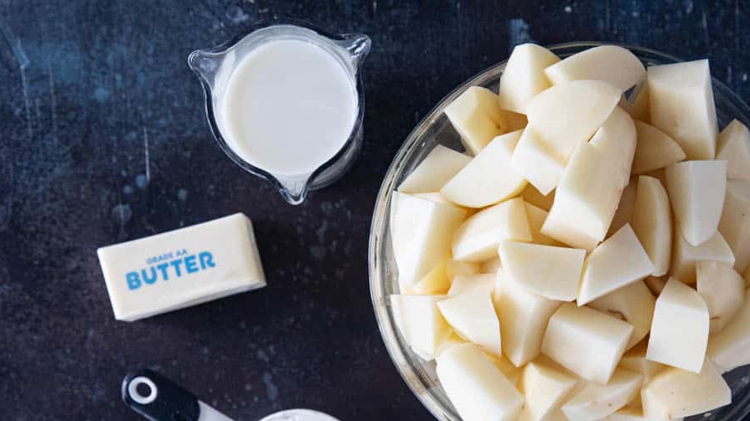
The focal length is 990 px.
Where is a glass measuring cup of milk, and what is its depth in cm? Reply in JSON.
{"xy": [286, 104], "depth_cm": 51.0}
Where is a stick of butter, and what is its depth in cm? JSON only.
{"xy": [182, 268], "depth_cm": 52.6}
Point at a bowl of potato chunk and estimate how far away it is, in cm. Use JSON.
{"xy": [590, 260], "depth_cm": 41.7}
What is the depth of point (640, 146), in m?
0.437
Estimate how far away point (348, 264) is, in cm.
54.7
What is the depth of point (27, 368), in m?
0.557
